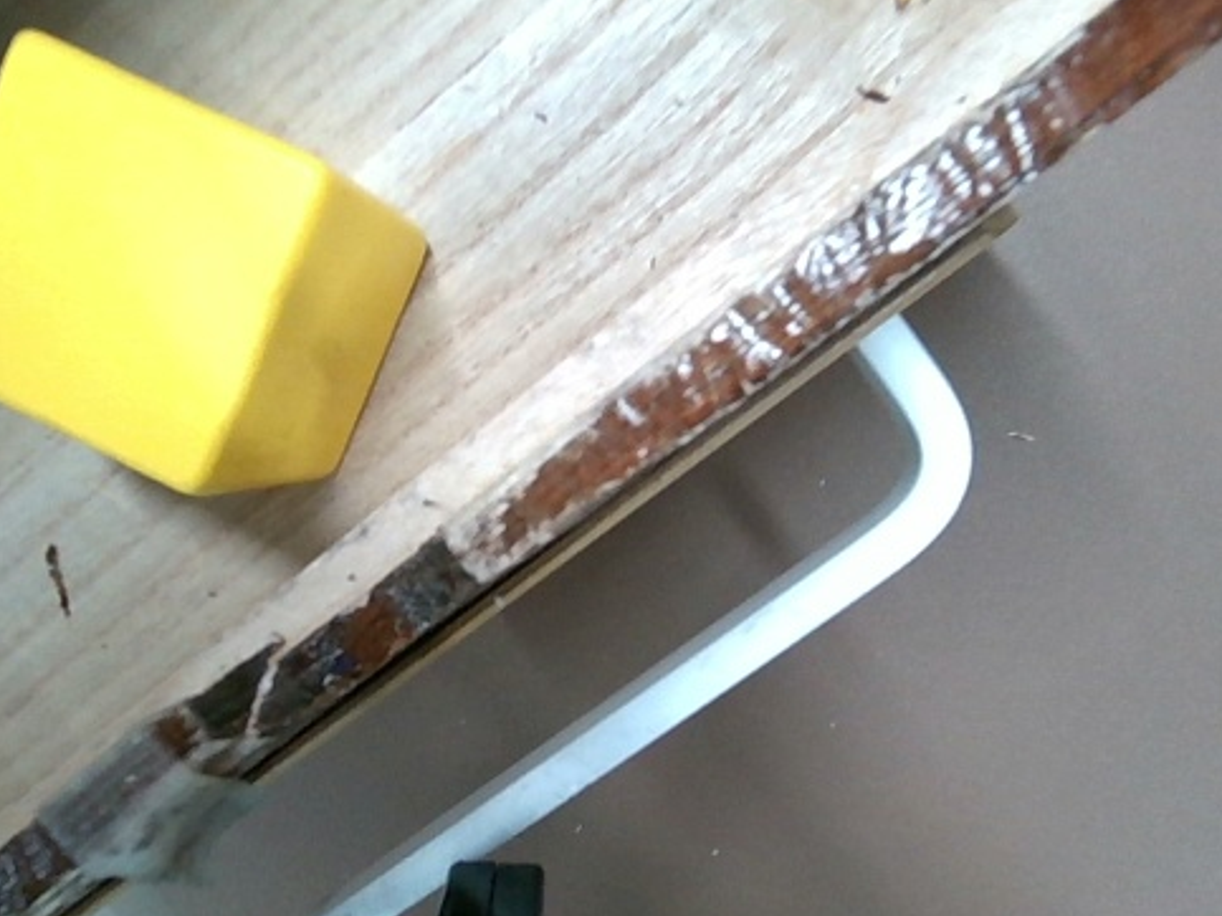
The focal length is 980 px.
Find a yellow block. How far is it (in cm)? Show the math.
Location: (168, 282)
Edge pixels: (89, 443), (234, 123)
Size in the image = sqrt((234 - 89)^2 + (443 - 123)^2) = 351 px
Real size ≈ 4.8 cm
Distance = focal length * real size / size in the image = 980 * 4.8 / 351 = 13.4 cm
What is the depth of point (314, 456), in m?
0.17
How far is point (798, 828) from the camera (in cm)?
29.4
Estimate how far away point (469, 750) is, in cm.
31.1
